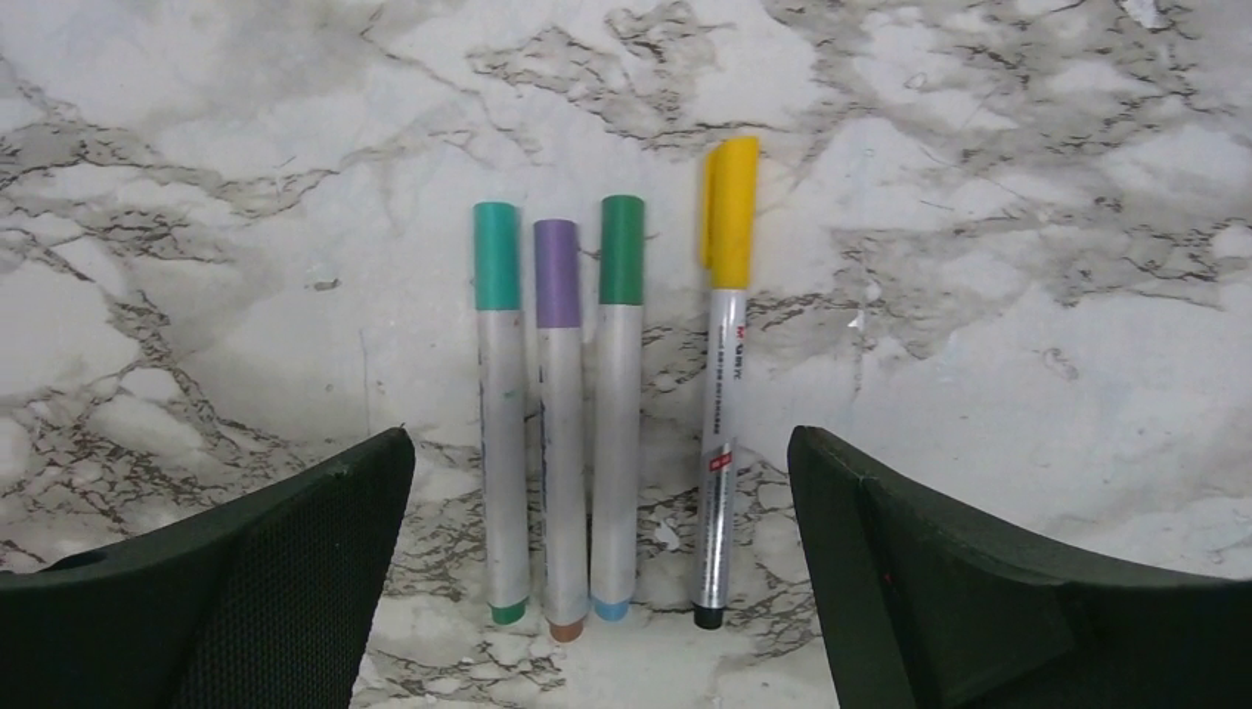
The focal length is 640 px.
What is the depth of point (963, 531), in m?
0.085
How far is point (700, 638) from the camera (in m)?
0.197
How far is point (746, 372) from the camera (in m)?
0.190
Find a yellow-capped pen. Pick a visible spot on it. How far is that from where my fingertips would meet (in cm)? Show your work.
Where the fingertips would meet: at (600, 442), depth ≈ 14.9 cm
Yellow-capped pen: at (733, 161), depth ≈ 17.7 cm
Ahead = object depth − fingertip depth = 17.7 − 14.9 = 2.8 cm
Right of the fingertips ≈ 3.5 cm
Down from the fingertips ≈ -7.4 cm
Total distance = √(ahead² + right² + down²) = √(2.8² + 3.5² + (-7.4)²) = 8.7 cm
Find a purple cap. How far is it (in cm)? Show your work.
Location: (554, 229)
Edge pixels: (555, 219), (559, 326)
Span in pixels = √((559 − 555)² + (326 − 219)²) = 107 px
Real span ≈ 3.0 cm
Depth = focal length × real span ÷ span in pixels = 640 × 3.0 ÷ 107 = 17.9 cm
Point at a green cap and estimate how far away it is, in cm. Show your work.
Location: (623, 206)
Edge pixels: (621, 303), (623, 195)
Span in pixels = √((623 − 621)² + (303 − 195)²) = 108 px
Real span ≈ 3.0 cm
Depth = focal length × real span ÷ span in pixels = 640 × 3.0 ÷ 108 = 17.8 cm
